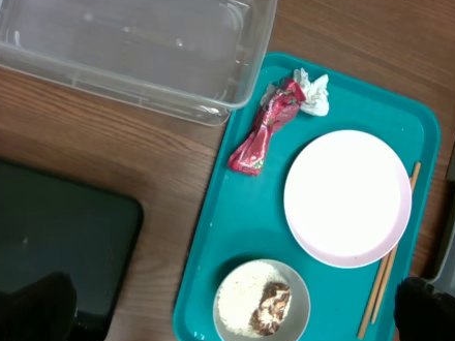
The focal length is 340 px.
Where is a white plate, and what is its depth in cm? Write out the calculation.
Pixel: (346, 191)
Edges: (347, 130), (347, 267)
Size in the image = 267 - 130 = 137 px
True size ≈ 18.7 cm
Distance from the camera = focal length × true size / size in the image = 340 × 18.7 / 137 = 46.4 cm
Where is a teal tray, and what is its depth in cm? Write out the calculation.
Pixel: (243, 233)
Edges: (207, 195), (413, 246)
Size in the image = √((413 - 207)² + (246 - 195)²) = 212 px
True size ≈ 30.4 cm
Distance from the camera = focal length × true size / size in the image = 340 × 30.4 / 212 = 48.8 cm
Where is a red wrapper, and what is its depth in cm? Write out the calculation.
Pixel: (278, 112)
Edges: (240, 172), (296, 83)
Size in the image = √((296 - 240)² + (172 - 83)²) = 105 px
True size ≈ 13.2 cm
Distance from the camera = focal length × true size / size in the image = 340 × 13.2 / 105 = 42.7 cm
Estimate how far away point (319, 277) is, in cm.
46.7
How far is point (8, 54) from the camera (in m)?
0.38
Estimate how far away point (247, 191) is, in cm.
45.5
